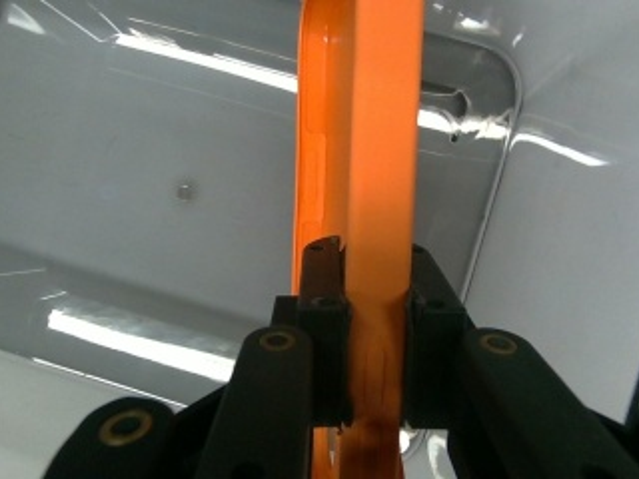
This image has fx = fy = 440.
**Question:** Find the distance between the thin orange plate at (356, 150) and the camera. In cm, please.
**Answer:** 7.3

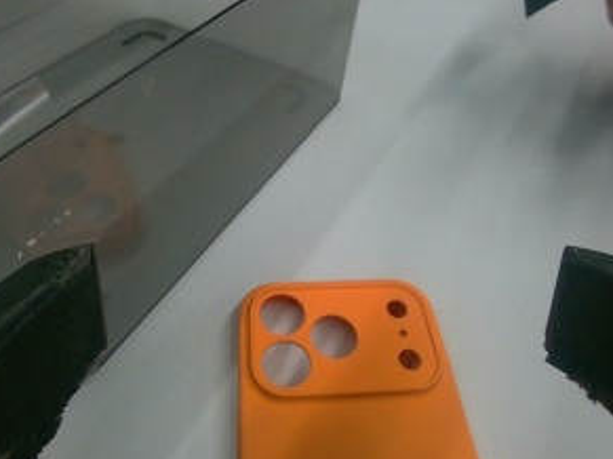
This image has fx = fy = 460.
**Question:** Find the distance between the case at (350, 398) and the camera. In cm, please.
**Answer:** 15.2

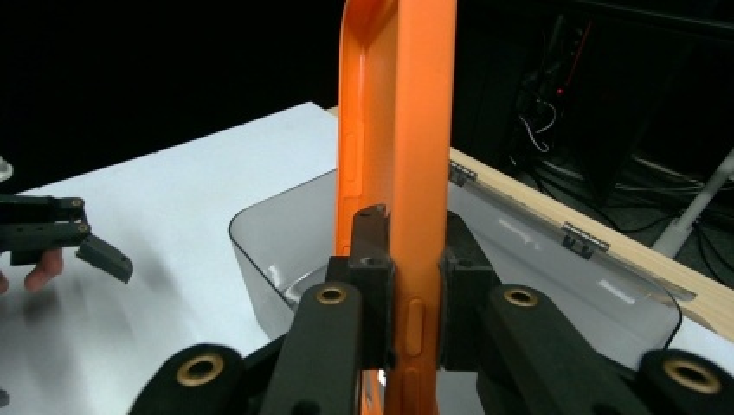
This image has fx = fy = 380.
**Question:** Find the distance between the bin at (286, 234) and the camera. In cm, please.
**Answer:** 29.7

